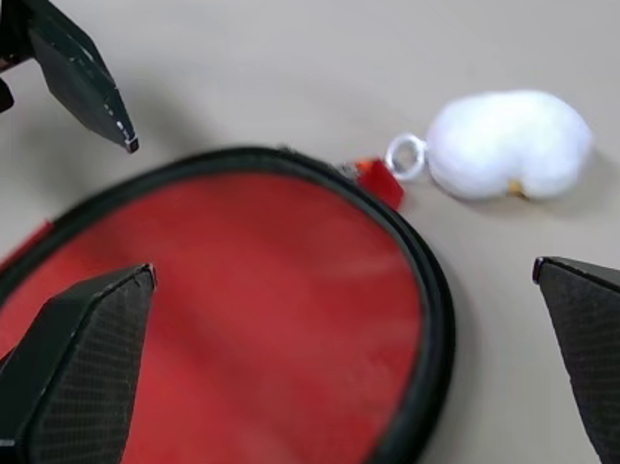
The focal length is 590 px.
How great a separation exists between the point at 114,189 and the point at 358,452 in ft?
0.517

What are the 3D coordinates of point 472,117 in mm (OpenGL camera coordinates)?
(69, 49, -253)

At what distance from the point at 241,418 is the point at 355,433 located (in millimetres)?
38

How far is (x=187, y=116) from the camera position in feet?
1.044

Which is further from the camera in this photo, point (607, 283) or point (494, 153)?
point (494, 153)

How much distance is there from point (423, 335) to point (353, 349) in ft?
0.083

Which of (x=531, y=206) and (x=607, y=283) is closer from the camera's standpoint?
(x=607, y=283)

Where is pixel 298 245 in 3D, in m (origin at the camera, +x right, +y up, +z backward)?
(-0.005, -0.005, -0.238)

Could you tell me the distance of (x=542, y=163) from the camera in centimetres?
24.6

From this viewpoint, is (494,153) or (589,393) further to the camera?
(494,153)

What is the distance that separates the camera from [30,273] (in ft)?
0.776

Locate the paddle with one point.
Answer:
(248, 350)

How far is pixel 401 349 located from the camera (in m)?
0.208

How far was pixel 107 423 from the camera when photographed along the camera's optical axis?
78 mm

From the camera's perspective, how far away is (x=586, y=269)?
0.308 ft

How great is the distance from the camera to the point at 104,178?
0.297 m

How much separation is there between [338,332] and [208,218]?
78mm

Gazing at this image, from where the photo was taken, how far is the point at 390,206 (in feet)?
0.856
